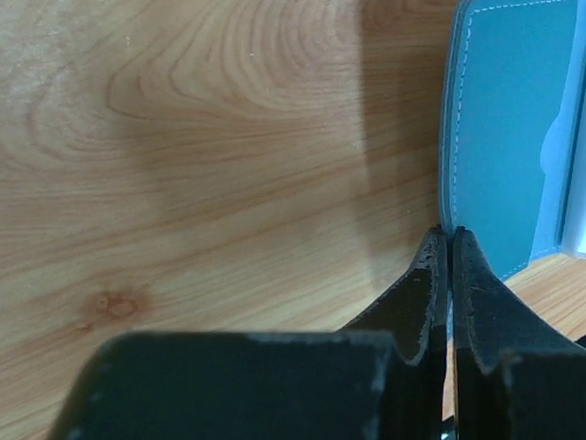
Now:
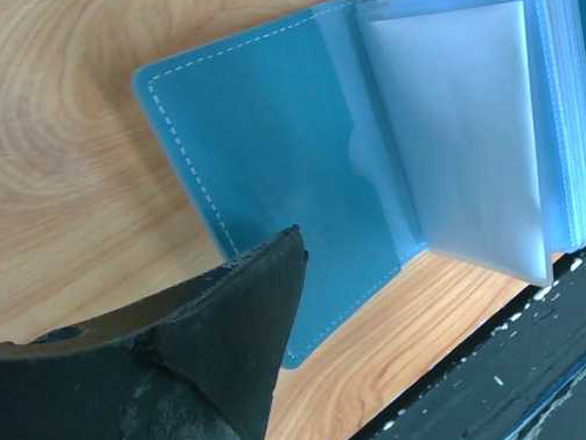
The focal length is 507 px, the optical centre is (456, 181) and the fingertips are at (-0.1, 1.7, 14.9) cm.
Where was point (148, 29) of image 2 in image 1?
out of view
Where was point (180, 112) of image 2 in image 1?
[475, 53]
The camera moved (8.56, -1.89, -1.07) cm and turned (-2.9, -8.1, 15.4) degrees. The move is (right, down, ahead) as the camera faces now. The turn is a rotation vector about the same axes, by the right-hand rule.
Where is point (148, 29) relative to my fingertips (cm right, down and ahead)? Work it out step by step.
In image 1: out of view, so can't triangulate
Depth ≈ 14.7 cm
Right of the camera = (x − centre x) × depth / focal length = (148 − 456) × 14.7 / 507 = -8.9 cm
Down from the camera = (y − centre y) × depth / focal length = (29 − 181) × 14.7 / 507 = -4.4 cm
Offset = (right, down, depth) − fingertips = (-8.9, -4.4, 14.7) − (-0.1, 1.7, 14.9) = (-8.8, -6.1, -0.2) cm
Between the fingers? no
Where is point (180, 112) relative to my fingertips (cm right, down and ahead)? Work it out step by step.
In image 1: (475, 53)
Lens distortion: small
With the camera's turn undone = (475, 53) rotated by (2.9, 8.1, -15.4) degrees = (508, 14)
Disparity in x = 508 − 180 = 328 px
Pixels from centre = 508 − 456 = 52 px
Depth = (focal length × move right − pixels from centre × move ahead) / disparity = (507 × 8.56 − 52 × (-1.07)) / 328 = (4339.92 − (-55.64)) / 328 = 4395.56 / 328 = 13.4 cm
Right of the camera = (x − centre x) × depth / focal length = (180 − 456) × 13.4 / 507 = -7.3 cm
Down from the camera = (y − centre y) × depth / focal length = (112 − 181) × 13.4 / 507 = -1.8 cm
Offset = (right, down, depth) − fingertips = (-7.3, -1.8, 13.4) − (-0.1, 1.7, 14.9) = (-7.2, -3.5, -1.5) cm
Between the fingers? no
